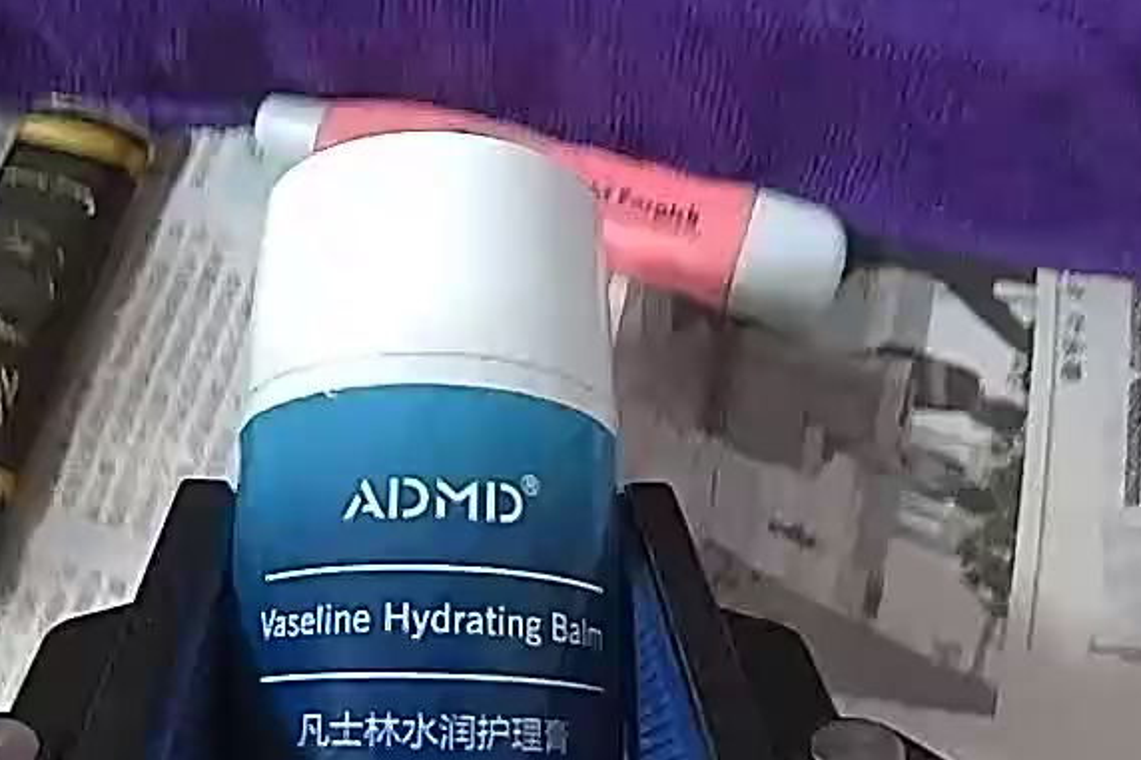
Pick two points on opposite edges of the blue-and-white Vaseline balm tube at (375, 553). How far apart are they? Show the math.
Actual size ≈ 3.2 cm
Edge pixels: (236, 546), (614, 565)
Apparent size = sqrt((614 - 236)^2 + (565 - 546)^2) = 378 px
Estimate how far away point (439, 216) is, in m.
0.111
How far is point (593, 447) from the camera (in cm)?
10.6
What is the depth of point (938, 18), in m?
0.146
